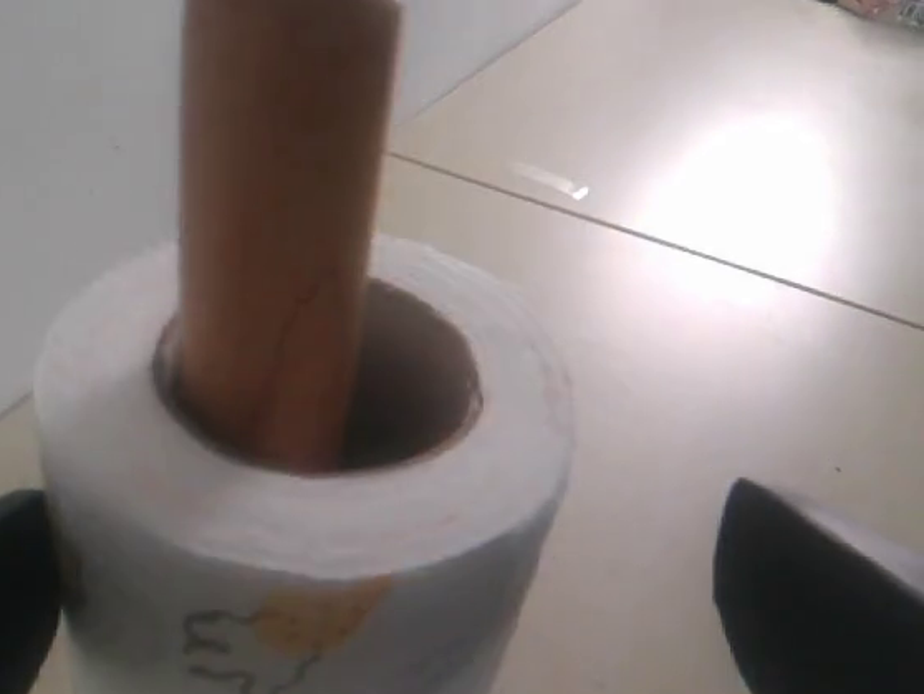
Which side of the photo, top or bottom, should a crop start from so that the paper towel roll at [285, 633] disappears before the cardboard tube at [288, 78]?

bottom

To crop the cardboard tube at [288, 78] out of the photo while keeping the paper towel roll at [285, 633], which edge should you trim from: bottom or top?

top

